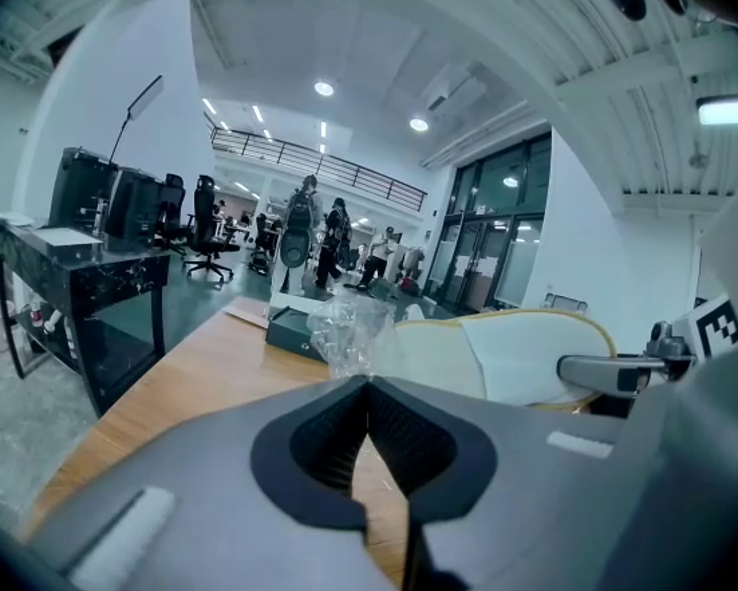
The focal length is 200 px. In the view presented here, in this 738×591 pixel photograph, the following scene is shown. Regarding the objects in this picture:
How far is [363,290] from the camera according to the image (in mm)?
4227

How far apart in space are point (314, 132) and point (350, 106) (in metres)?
1.400

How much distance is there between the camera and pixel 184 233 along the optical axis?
2121 mm

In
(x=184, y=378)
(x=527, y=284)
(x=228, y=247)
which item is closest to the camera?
(x=184, y=378)

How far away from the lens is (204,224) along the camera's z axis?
1711mm

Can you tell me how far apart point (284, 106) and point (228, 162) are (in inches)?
94.53

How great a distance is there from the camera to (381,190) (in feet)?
19.120

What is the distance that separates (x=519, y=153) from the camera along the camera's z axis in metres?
3.419

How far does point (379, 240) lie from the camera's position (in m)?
4.416

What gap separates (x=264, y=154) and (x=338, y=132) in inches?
93.42

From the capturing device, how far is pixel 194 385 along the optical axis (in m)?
0.303

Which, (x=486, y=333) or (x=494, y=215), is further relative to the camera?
(x=494, y=215)

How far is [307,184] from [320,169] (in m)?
4.136

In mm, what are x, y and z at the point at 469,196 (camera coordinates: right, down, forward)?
(2781, -2671, 4839)

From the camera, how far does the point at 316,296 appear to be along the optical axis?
282.3cm

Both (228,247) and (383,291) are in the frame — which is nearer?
(228,247)

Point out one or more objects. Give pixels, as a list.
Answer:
- bag [344, 326]

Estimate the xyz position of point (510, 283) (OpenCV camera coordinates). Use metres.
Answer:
(2.768, -0.192, 3.500)
